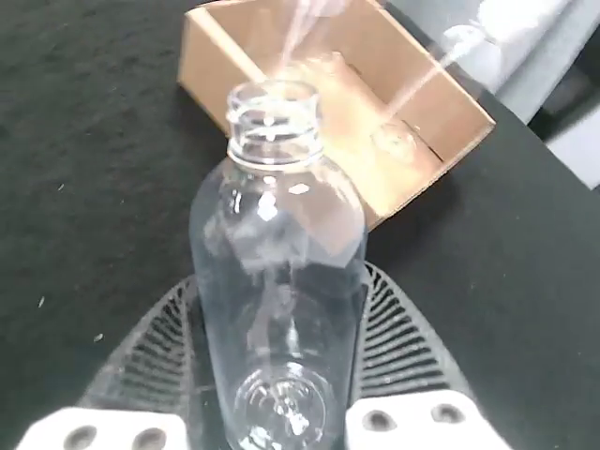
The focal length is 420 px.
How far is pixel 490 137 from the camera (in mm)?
361

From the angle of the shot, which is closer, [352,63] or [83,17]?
[83,17]

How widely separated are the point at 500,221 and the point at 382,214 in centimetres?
14.3

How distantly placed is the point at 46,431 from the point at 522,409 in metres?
0.249

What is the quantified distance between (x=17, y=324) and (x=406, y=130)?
271mm

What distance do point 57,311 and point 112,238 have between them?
0.132 feet

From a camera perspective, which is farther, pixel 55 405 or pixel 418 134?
pixel 418 134

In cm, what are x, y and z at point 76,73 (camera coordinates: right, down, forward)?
(-12.4, -8.3, 24.4)

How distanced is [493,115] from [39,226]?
14.05 inches

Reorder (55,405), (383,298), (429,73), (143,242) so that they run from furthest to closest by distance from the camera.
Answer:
(429,73) → (143,242) → (55,405) → (383,298)

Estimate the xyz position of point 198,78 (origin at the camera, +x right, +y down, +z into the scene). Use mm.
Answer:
(-56, -81, 247)

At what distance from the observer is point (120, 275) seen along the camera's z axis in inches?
7.79

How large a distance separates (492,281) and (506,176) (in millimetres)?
105

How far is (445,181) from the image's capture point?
31.2 cm

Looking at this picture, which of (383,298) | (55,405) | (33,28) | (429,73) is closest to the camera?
(383,298)

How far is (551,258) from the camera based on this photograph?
314 millimetres

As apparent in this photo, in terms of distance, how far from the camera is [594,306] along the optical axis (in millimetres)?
306

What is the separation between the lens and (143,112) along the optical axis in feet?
0.810

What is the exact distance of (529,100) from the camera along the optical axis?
1.887ft

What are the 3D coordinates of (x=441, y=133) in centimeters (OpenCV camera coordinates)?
(10.7, -6.2, 31.1)

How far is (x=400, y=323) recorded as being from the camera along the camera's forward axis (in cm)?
10.1

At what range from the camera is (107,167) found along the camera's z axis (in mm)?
222

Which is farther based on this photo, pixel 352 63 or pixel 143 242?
pixel 352 63
